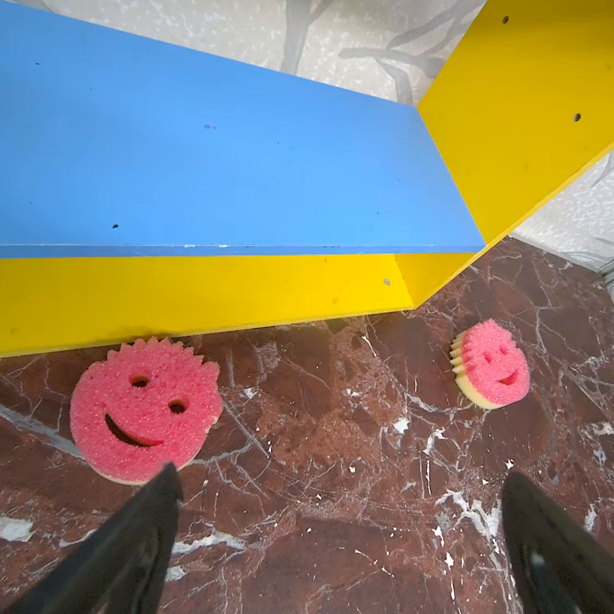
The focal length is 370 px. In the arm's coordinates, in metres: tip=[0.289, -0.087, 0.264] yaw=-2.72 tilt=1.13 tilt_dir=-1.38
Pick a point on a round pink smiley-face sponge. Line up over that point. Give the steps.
Round pink smiley-face sponge: pixel (145, 410)
Spot straight below the gripper: (189, 540)
Error right in the picture ~ -0.053 m
Error up in the picture ~ 0.075 m
Picture right, in the arm's axes = (cos(yaw), sin(yaw)) = (cos(-2.72), sin(-2.72)) = (-0.912, -0.409)
Picture up, in the arm's axes = (-sin(yaw), cos(yaw)) = (0.409, -0.912)
Move = error right * picture right + error up * picture up = -0.053 * (-0.912, -0.409) + 0.075 * (0.409, -0.912) = (0.079, -0.047) m
Target = tip + move = (0.289, -0.087) + (0.079, -0.047) = (0.368, -0.134) m
Distance to move = sqrt(0.079**2 + (-0.047)**2) = 0.092 m
Lined up to begin with (within 0.02 m)? 0.092 >= 0.02, so no
